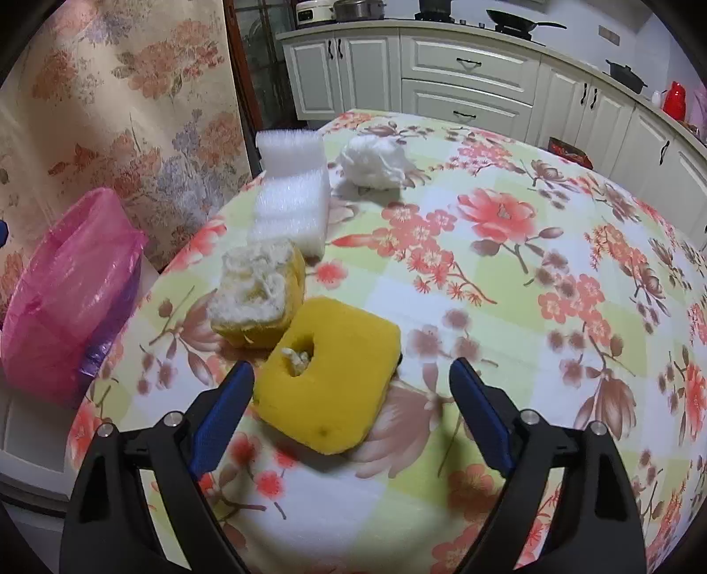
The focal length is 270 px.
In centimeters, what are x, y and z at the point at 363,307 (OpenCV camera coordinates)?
(0.7, 1.0, 16.6)

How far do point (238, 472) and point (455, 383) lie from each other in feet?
0.400

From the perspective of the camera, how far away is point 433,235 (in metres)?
0.194

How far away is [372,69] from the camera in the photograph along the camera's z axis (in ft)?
3.845

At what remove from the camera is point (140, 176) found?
0.299 metres

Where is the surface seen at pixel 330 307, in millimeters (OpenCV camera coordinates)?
(-10, 8, 131)

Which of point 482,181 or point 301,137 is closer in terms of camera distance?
point 301,137

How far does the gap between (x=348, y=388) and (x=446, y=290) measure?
93 mm

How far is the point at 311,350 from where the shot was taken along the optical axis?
12.6cm

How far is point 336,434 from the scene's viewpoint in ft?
0.327

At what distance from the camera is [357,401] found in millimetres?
107

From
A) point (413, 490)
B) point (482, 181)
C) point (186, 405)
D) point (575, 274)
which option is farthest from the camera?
point (482, 181)

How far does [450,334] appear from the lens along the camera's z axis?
14.9cm

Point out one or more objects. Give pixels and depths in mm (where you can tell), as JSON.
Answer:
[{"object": "bin", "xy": [71, 292]}, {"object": "worktop", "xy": [508, 274], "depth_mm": 167}, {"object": "yellow sponge", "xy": [336, 375], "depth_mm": 113}]

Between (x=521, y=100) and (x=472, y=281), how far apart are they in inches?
58.60

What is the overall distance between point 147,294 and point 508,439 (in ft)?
0.877

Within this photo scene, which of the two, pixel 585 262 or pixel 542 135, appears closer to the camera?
pixel 585 262

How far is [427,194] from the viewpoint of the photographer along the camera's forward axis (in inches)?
8.77
